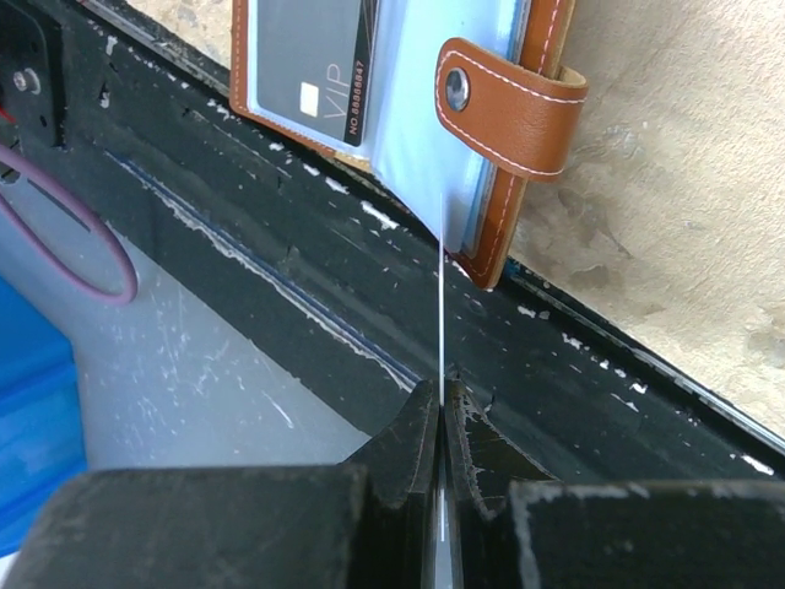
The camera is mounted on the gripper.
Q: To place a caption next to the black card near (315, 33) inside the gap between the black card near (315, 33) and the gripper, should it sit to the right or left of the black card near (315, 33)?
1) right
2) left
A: 1
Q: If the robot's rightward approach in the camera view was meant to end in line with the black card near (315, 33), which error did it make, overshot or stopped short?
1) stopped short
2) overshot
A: 2
